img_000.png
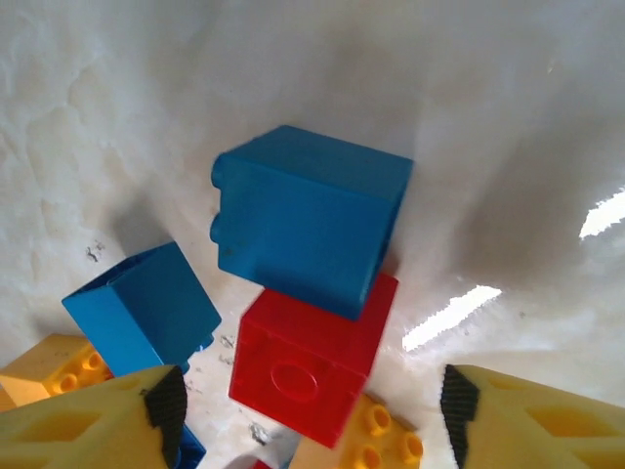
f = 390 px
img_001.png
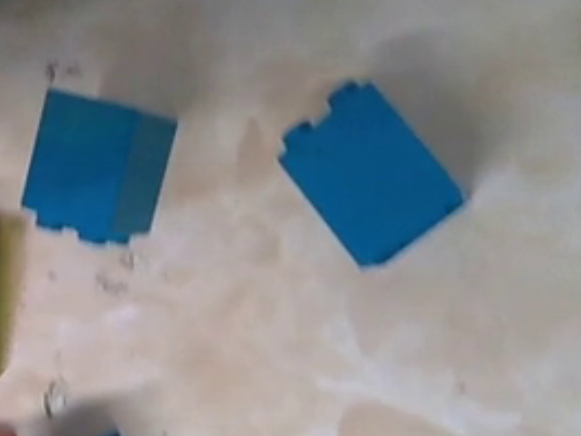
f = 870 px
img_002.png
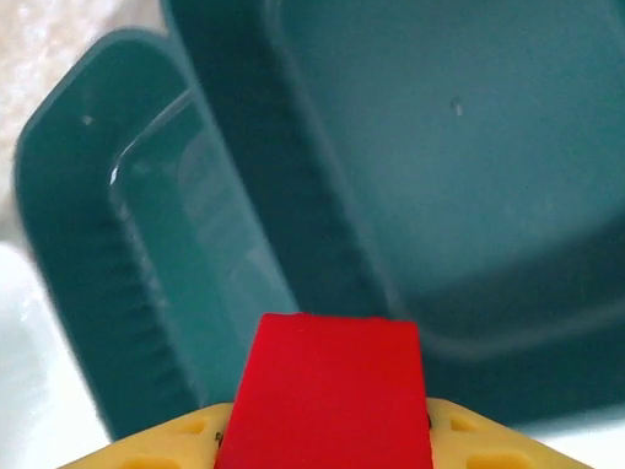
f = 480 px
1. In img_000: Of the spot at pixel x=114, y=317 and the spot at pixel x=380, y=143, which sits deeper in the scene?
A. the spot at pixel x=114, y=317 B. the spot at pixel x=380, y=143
A
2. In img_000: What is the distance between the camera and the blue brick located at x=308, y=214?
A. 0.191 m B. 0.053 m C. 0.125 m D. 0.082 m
D
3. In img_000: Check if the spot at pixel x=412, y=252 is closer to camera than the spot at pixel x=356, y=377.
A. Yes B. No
B
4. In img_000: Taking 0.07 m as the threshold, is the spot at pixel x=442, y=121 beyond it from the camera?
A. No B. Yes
B
